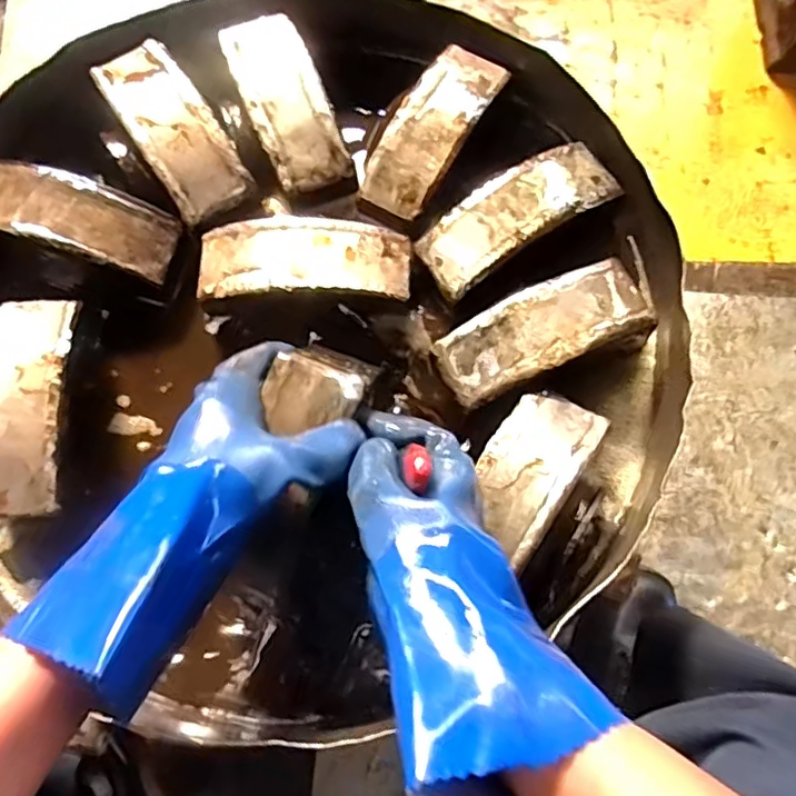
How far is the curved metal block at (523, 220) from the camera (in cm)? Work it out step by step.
Opposite edges: (428, 269), (597, 160)
Actual size ~ 15.3 cm
Size in pixels = sqrt((597 - 428)**2 + (269 - 160)**2) = 201 px
Focal length ~ 670 px
Depth = focal length * actual size / size in pixels = 670 * 15.3 / 201 = 51.0 cm
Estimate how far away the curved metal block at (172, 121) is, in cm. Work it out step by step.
Opposite edges: (124, 53), (227, 211)
Actual size ~ 15.0 cm
Size in pixels = sqrt((227 - 124)**2 + (211 - 53)**2) = 189 px
Depth = focal length * actual size / size in pixels = 670 * 15.0 / 189 = 53.2 cm
